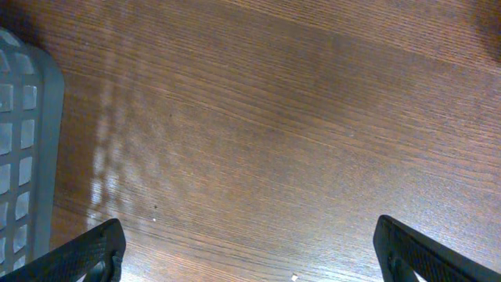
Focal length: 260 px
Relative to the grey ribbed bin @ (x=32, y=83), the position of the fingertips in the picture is lower.
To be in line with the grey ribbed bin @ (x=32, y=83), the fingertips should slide 19.6 centimeters to the left.
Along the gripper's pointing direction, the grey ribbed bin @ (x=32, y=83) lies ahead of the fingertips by 15.4 centimeters.
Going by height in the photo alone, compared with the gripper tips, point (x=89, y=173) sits higher.
